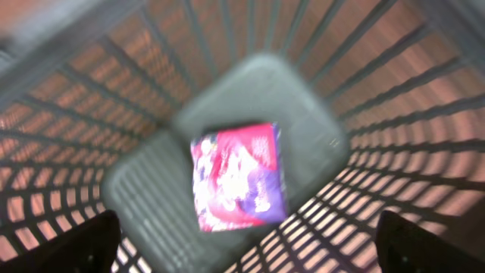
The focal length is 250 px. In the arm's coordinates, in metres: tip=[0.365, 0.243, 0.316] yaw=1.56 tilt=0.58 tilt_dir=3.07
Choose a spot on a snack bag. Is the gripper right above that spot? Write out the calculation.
Snack bag: at (238, 171)
Where the gripper would land: (235, 182)
Error right in the image ≈ 0.004 m
Error up in the image ≈ 0.015 m
Image right, in the arm's axes = (cos(yaw), sin(yaw)) = (cos(1.56), sin(1.56)) = (0.011, 1.000)
Image up, in the arm's axes = (-sin(yaw), cos(yaw)) = (-1.000, 0.011)
Move = error right * image right + error up * image up = 0.004 * (0.011, 1.000) + 0.015 * (-1.000, 0.011) = (-0.015, 0.004) m
Goal = tip + move = (0.365, 0.243) + (-0.015, 0.004) = (0.350, 0.247) m
Length of the move = sqrt((-0.015)^2 + 0.004^2) = 0.016 m
Lined up (within 0.02 m)? 0.016 < 0.02, so yes
